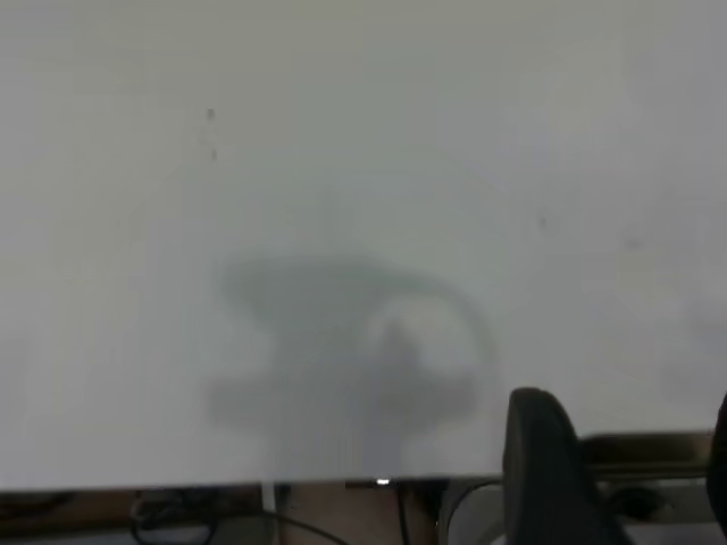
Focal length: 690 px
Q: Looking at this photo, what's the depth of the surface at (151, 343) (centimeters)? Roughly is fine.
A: 43 centimeters.
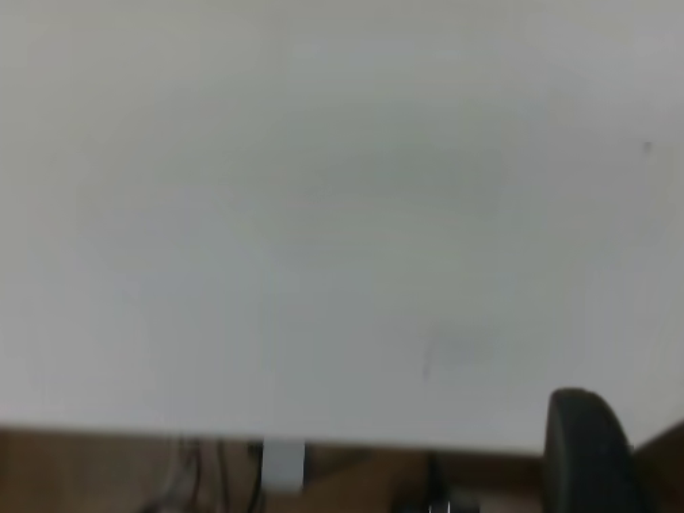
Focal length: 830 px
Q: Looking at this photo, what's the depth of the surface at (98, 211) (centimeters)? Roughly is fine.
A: 45 centimeters.
